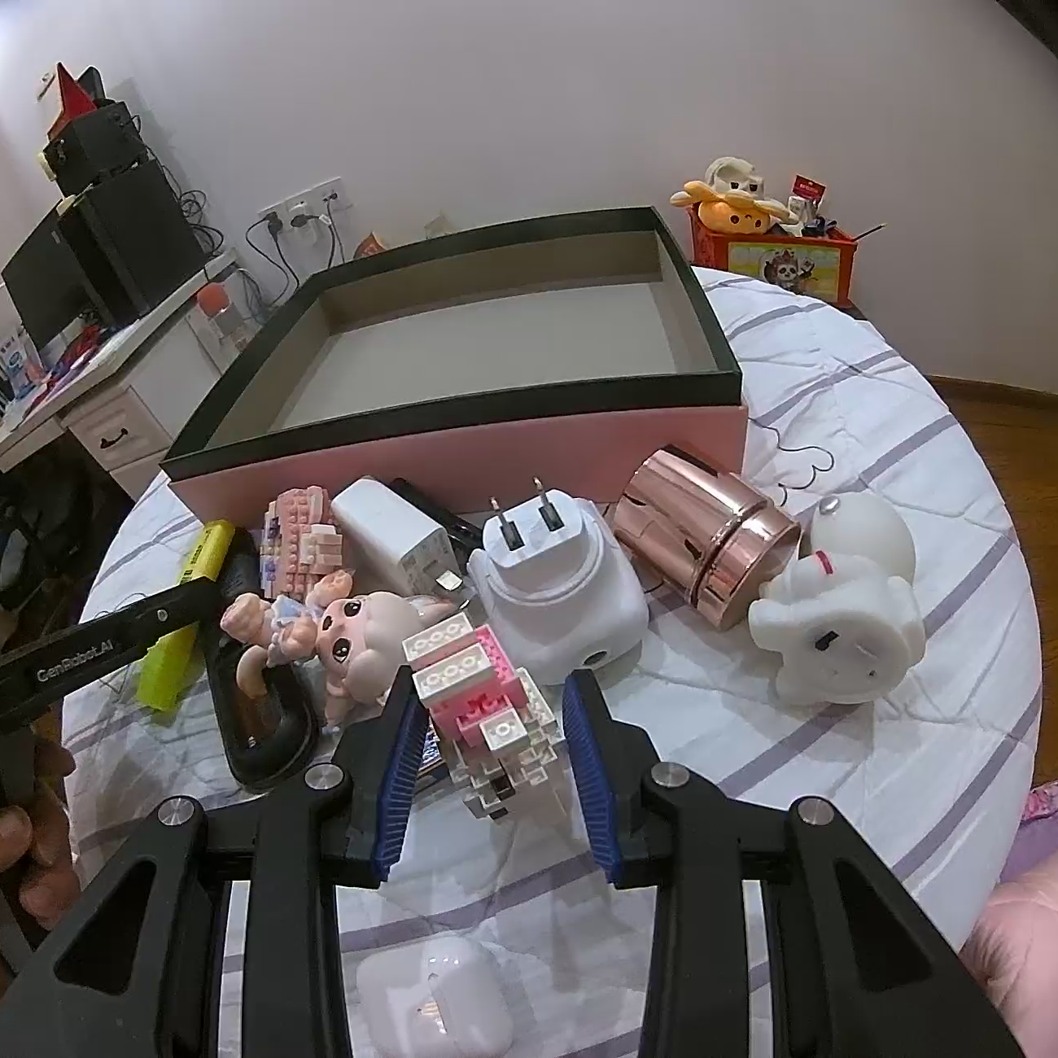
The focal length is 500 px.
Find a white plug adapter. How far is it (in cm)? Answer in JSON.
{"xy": [558, 589], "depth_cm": 14.0}
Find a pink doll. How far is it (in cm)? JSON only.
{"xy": [360, 633], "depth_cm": 15.9}
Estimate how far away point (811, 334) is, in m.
0.24
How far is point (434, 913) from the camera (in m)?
0.12
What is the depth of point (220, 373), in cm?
104.1
